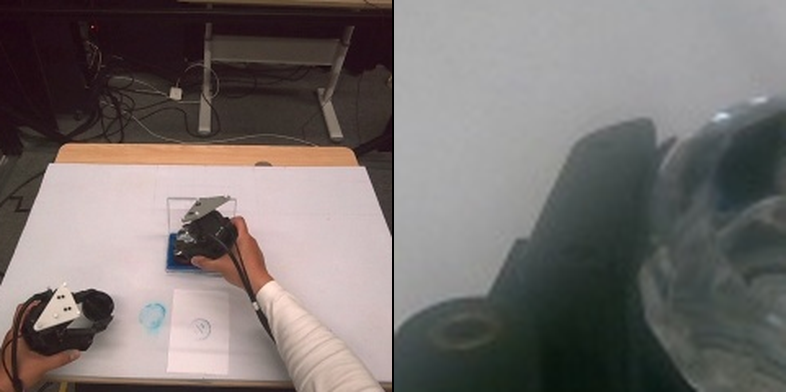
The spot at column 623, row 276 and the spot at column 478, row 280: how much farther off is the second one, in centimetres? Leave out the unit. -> 9
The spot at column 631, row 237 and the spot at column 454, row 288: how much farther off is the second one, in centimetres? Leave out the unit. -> 8
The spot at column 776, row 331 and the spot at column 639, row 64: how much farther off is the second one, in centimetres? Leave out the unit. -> 11
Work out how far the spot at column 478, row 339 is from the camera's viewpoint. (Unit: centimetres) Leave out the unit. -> 8
